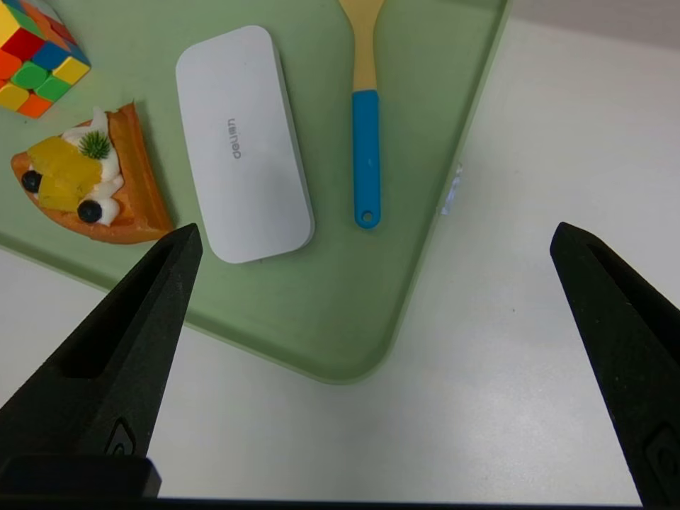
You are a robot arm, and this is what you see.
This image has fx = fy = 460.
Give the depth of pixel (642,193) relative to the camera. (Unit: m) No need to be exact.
Close to 0.24 m.
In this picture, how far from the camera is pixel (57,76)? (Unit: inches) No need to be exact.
It's roughly 12 in from the lens.
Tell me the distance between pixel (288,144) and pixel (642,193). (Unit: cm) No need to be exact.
About 19 cm.
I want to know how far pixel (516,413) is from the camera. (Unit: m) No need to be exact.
It's about 0.25 m away.
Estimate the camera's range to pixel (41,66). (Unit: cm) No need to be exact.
Estimated at 28 cm.
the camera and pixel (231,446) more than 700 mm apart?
Nope.
